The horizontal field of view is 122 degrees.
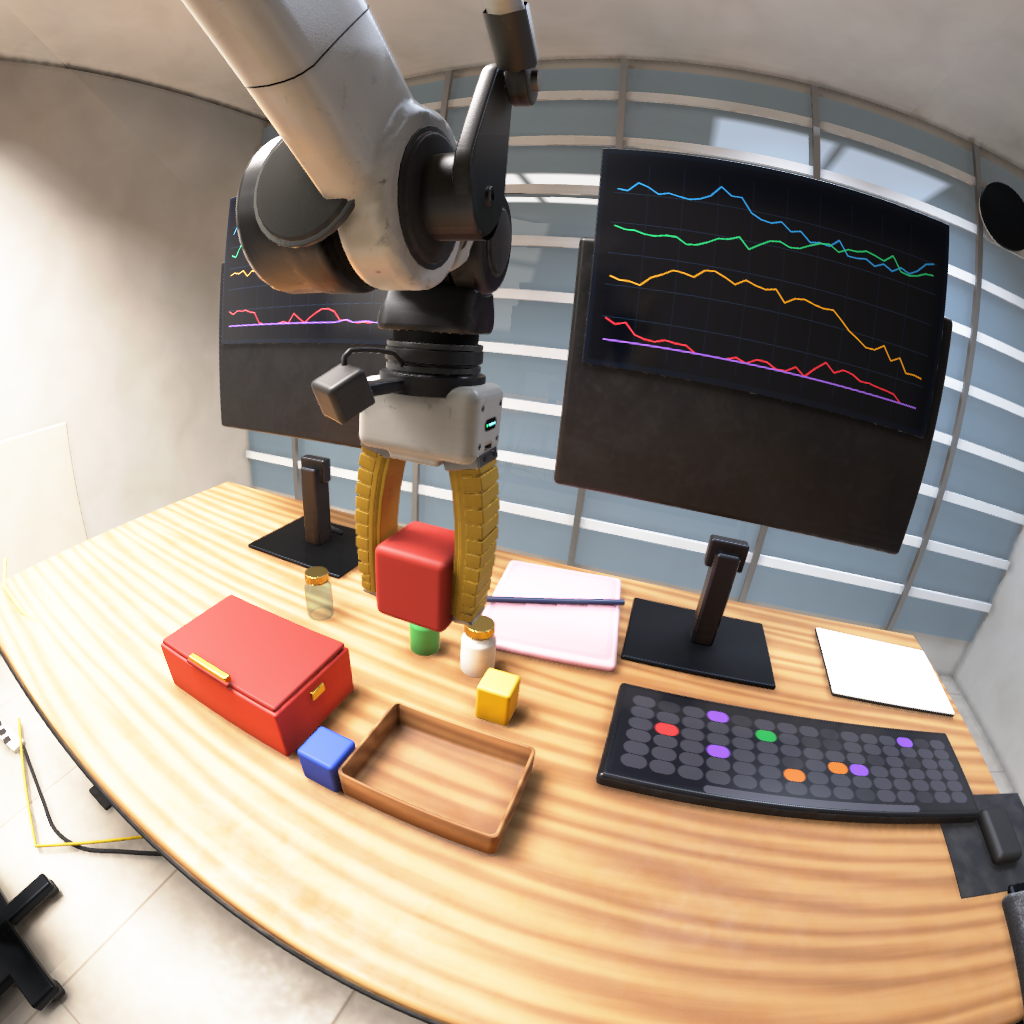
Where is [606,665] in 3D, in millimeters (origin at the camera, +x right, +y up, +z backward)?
(171, -279, -830)

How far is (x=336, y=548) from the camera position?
3.831 feet

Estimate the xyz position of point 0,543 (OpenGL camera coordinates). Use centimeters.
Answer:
(-229.6, -14.1, -126.8)

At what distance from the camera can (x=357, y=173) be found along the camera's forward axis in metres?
0.129

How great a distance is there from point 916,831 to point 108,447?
3124mm

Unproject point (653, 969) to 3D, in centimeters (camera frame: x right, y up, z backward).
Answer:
(15.2, -49.3, -33.3)

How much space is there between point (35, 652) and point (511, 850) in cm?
97.5

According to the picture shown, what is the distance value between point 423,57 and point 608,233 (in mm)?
1972

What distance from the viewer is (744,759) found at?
604mm

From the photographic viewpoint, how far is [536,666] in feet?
2.765

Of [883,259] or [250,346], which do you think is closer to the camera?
[883,259]

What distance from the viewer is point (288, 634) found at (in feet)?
2.263

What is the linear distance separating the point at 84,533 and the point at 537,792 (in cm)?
249.2

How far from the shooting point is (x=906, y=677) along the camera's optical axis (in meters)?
0.778

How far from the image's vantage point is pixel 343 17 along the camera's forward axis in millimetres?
85

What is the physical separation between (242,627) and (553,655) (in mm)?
546

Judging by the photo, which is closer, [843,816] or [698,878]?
[698,878]

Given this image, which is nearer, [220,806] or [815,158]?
[220,806]

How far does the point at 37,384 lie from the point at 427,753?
7.634ft

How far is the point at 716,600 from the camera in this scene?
86.5 centimetres

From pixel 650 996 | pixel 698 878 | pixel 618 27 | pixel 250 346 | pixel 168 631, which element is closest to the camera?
pixel 650 996

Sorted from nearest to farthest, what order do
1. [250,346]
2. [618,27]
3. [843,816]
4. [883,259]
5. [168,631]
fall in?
1. [843,816]
2. [883,259]
3. [168,631]
4. [250,346]
5. [618,27]

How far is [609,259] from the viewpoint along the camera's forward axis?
2.417 ft
